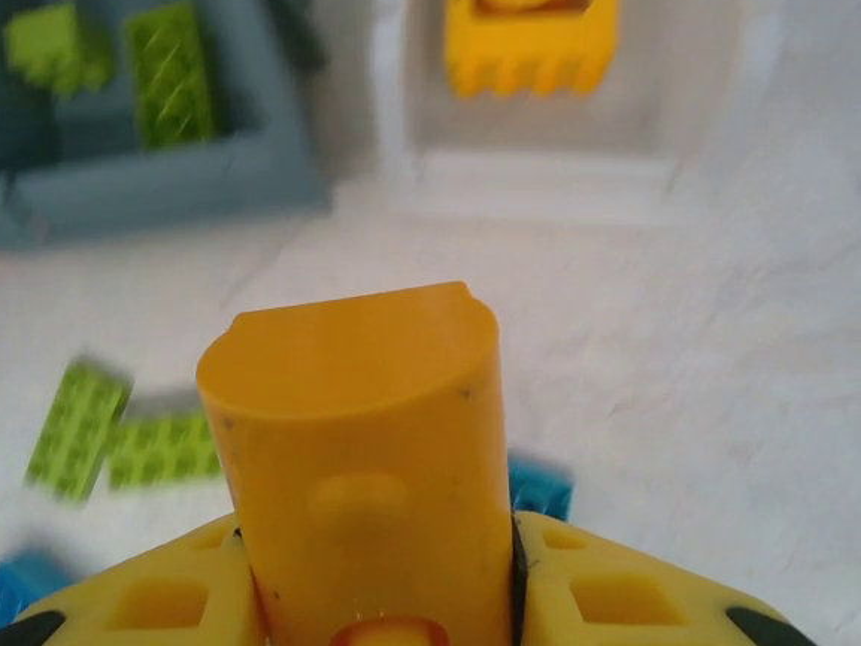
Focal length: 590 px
Operator: If someone accidentally deleted half the image and the blue brick located at [27, 576] survived, which half went, right or left?
Robot: right
Operator: If you stood beside the camera facing the same way as the lens, which side is the small green brick located at [91, 399] on, right or left?
Robot: left
Operator: Suppose the wrist-camera picture is spun 180 degrees. Of the blue brick located at [27, 576] or the small green brick located at [91, 399], which ends up closer to the image's top?
Robot: the blue brick
